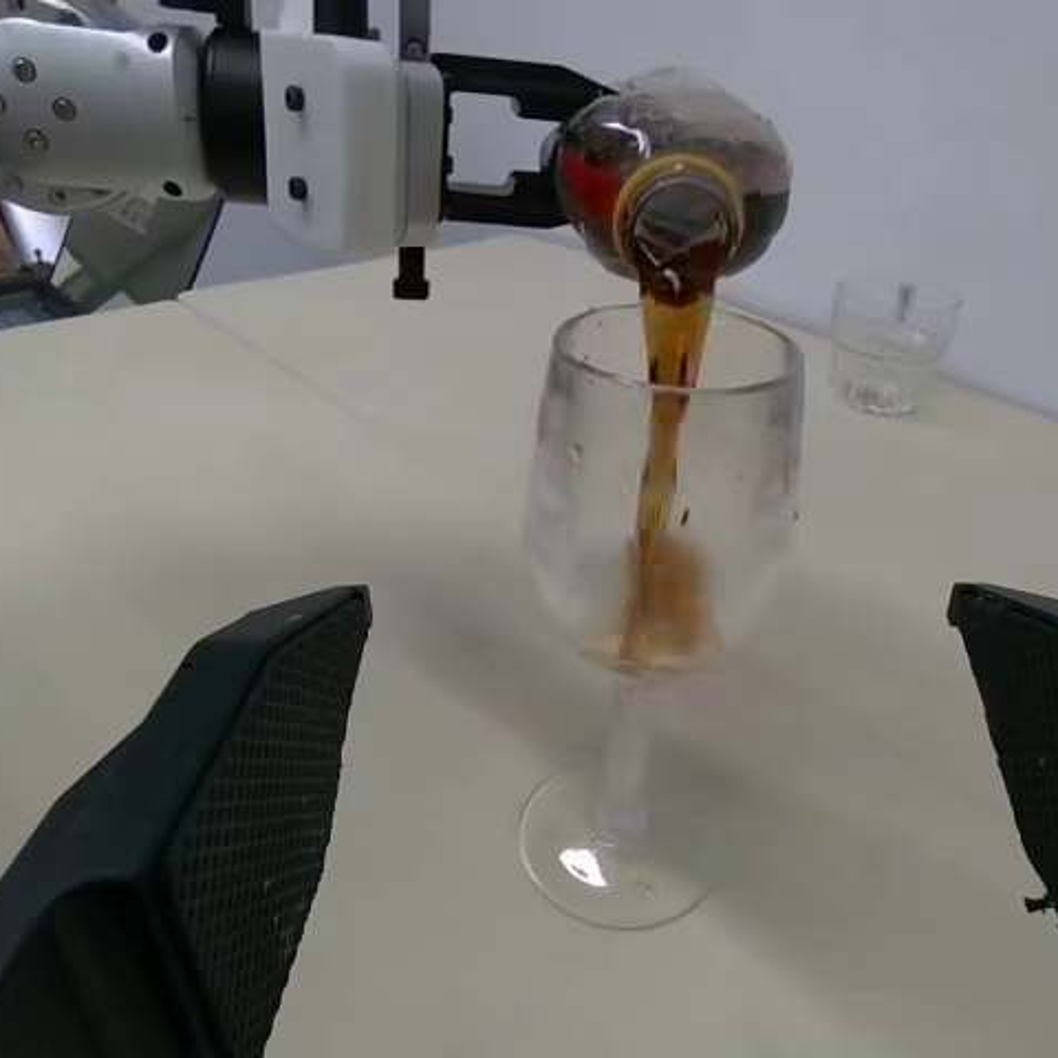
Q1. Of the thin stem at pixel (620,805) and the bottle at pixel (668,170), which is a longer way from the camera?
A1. Farther: the thin stem

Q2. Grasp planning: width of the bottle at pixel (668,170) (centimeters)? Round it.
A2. roughly 5cm

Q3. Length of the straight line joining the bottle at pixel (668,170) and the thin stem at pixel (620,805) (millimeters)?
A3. It comes to 196mm.

